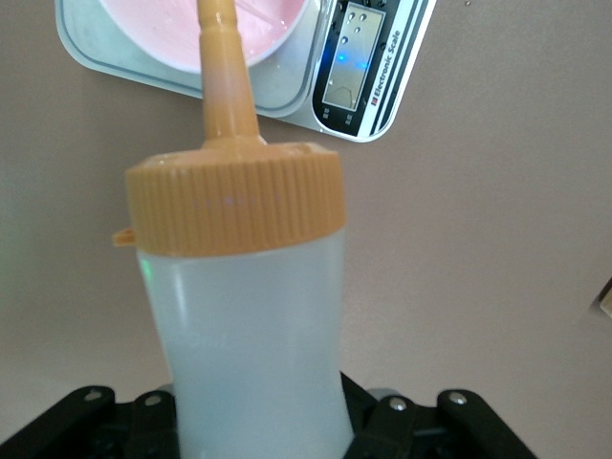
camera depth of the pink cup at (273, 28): 18.9 centimeters.
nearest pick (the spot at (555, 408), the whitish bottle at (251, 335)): The whitish bottle at (251, 335).
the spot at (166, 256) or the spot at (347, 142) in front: The spot at (166, 256).
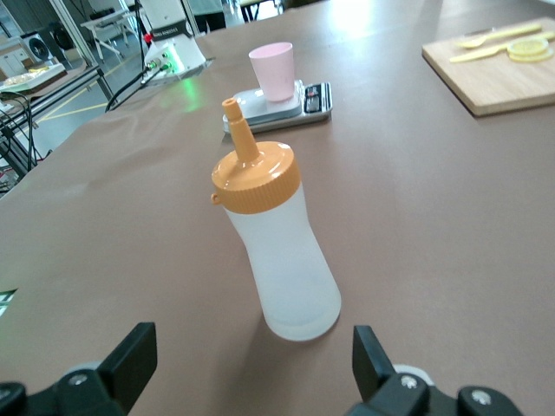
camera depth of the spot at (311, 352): 26.7 centimeters.
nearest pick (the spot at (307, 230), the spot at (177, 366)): The spot at (307, 230).
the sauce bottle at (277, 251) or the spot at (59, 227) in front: The sauce bottle at (277, 251).
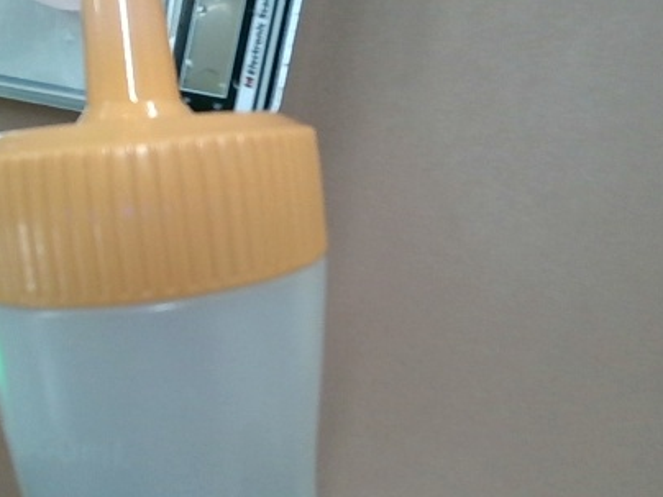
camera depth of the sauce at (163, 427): 8.5 centimeters.
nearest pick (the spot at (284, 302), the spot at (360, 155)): The spot at (284, 302).
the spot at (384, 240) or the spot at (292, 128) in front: The spot at (292, 128).
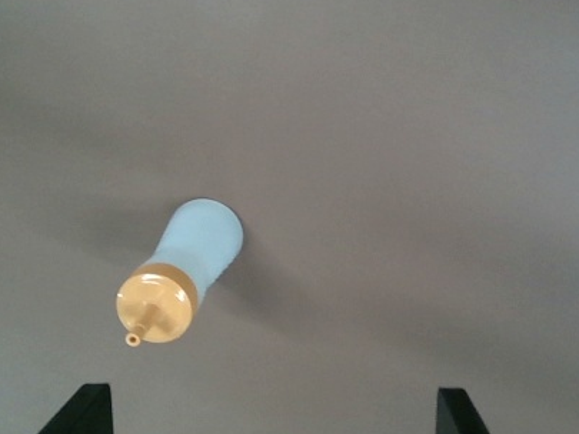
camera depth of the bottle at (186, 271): 41.1 centimeters.
